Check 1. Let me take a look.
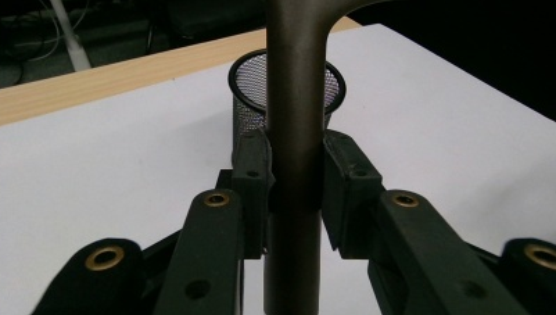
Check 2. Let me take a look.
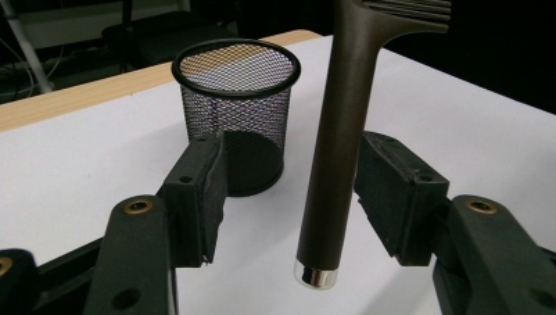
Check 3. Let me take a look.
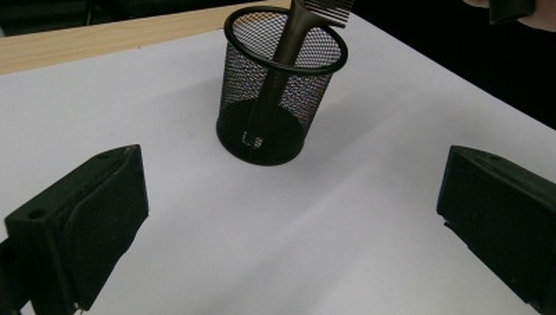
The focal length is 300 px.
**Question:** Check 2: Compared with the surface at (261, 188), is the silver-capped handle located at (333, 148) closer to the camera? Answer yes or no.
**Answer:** yes

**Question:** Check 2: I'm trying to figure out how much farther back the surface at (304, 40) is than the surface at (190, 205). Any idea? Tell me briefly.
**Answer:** It's 48.2cm deeper.

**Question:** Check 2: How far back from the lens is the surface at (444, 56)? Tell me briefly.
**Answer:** I'd estimate 67.0cm.

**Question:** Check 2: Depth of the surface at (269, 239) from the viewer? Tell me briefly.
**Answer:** Looks like 22.2cm.

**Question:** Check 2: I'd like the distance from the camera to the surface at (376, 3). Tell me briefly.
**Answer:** Maybe 11.6cm.

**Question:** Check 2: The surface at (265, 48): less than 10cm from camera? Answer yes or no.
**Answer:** no

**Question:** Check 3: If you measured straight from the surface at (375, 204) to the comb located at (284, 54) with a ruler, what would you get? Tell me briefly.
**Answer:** The distance is about 14.7cm.

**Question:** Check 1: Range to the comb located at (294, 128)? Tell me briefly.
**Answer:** Around 8.5cm.

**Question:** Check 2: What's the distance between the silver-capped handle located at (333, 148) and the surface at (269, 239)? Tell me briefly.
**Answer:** 12.6cm or so.

